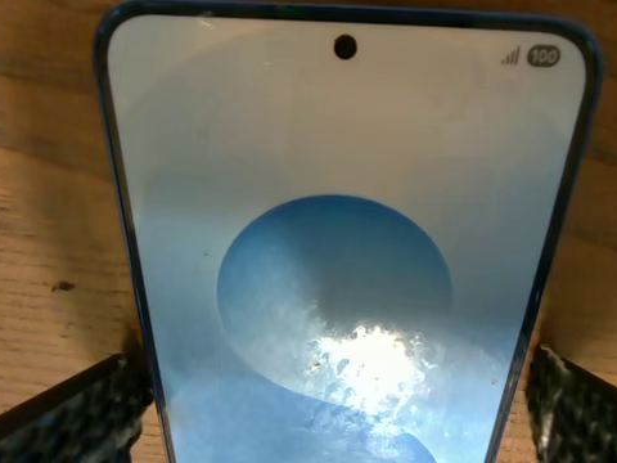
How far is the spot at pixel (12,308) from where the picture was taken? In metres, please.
0.093
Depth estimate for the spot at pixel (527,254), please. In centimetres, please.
7.1
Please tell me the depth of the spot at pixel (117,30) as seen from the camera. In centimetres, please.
6.3
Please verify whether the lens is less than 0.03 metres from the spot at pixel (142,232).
Nope
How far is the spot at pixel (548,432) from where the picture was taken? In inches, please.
3.3
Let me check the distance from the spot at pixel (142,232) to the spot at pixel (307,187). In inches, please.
1.2
